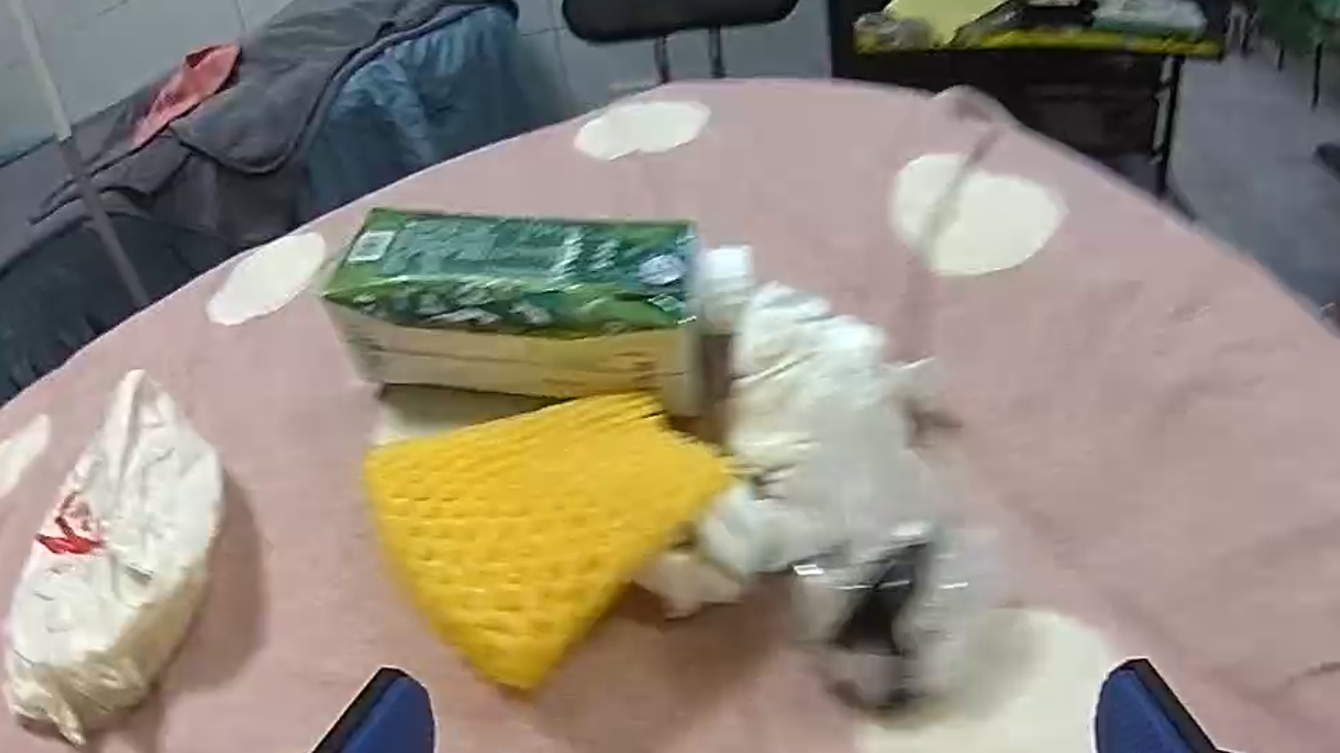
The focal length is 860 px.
> Do you know how wide the green carton is in cm?
5.4 cm
> From this vantage point, how far off is the green carton in cm?
23.8 cm
